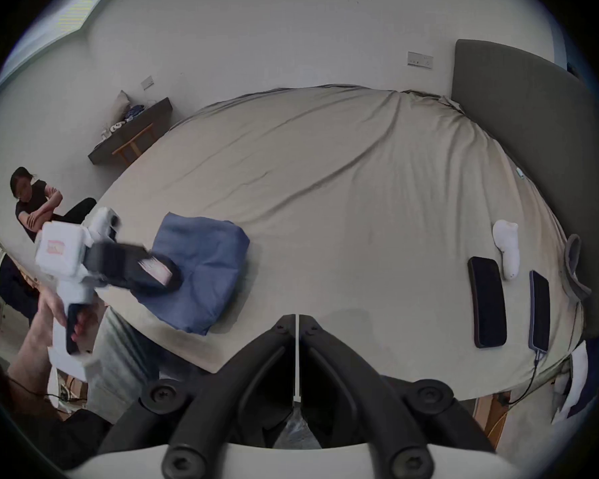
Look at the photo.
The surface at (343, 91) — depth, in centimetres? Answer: That's 89.7 centimetres.
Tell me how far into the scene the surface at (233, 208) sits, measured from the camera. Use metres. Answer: Its depth is about 0.377 metres.
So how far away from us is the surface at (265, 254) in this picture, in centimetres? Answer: Approximately 30.1 centimetres.
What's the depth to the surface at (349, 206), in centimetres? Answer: I'd estimate 33.8 centimetres.
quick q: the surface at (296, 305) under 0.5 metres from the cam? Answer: Yes
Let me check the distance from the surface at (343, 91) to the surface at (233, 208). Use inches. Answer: Roughly 41.5 inches.
